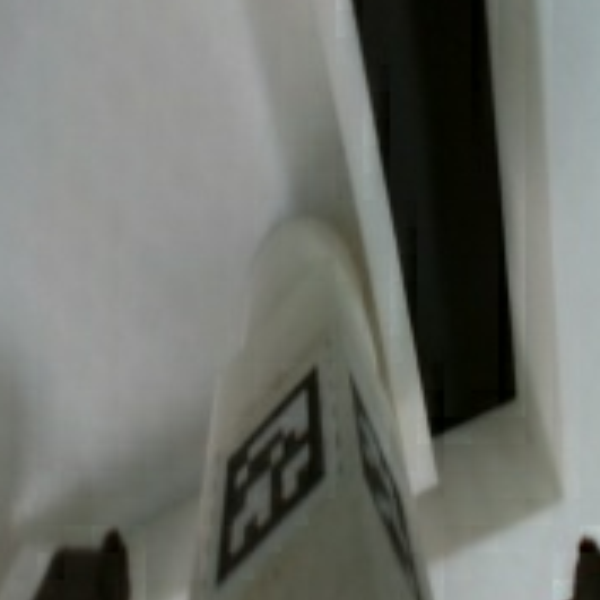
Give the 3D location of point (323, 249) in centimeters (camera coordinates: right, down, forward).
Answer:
(0.6, -0.7, 13.5)

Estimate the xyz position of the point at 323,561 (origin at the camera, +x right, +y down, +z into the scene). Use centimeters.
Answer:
(0.3, 1.8, 6.6)

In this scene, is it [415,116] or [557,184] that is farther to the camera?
[415,116]

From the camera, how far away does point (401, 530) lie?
3.47 inches

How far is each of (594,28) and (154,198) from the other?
10.4cm

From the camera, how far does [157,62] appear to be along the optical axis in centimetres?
13.1

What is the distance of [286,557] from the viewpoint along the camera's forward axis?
7.1cm

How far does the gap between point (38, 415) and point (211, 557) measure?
8.9 centimetres

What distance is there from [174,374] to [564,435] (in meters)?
0.103

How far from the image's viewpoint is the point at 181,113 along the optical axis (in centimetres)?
13.4

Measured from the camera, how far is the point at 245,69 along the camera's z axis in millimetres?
133

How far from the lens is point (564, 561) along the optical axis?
14.2cm

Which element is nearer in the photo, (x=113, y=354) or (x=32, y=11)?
(x=32, y=11)

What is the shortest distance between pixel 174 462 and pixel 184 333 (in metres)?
0.023

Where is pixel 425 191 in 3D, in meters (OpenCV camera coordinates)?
(0.034, -0.017, 0.145)

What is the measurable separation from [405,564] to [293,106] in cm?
7.7

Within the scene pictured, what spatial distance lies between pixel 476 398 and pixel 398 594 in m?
0.101

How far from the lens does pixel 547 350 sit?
132mm

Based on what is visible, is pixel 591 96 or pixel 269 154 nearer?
pixel 591 96

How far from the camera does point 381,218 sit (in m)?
0.123

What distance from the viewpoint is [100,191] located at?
138 mm
